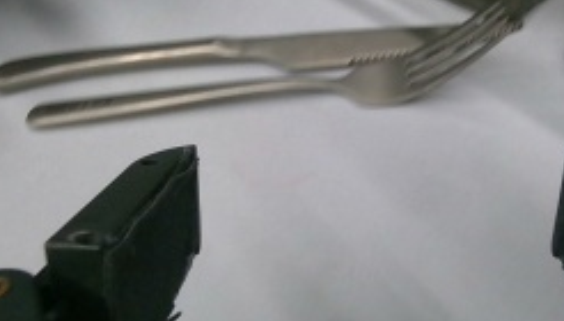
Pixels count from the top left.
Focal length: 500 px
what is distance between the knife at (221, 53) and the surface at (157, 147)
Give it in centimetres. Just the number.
4.9
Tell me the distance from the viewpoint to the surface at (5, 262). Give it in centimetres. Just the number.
17.3
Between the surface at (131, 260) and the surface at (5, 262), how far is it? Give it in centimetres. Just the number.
12.7
